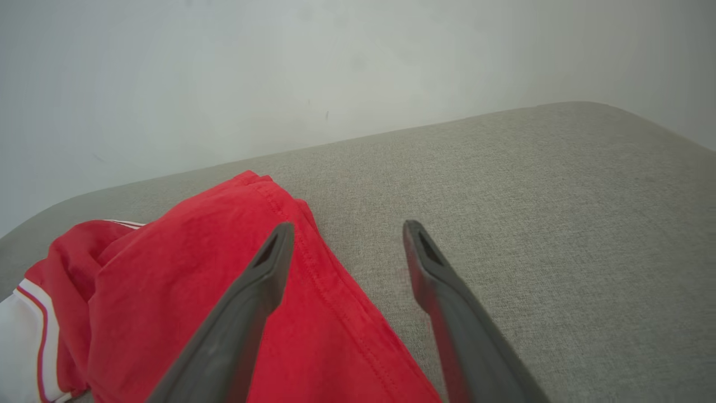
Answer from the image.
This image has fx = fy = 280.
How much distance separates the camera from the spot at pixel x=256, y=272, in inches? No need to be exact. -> 3 in.
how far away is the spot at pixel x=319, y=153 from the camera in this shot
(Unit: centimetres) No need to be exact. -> 39 cm.
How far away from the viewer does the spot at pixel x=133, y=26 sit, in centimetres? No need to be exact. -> 46 cm.
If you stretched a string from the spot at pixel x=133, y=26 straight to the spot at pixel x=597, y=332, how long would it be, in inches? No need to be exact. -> 28 in.
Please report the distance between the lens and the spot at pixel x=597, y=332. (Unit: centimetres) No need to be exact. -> 14 cm.
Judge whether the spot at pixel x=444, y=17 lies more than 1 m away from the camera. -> No.
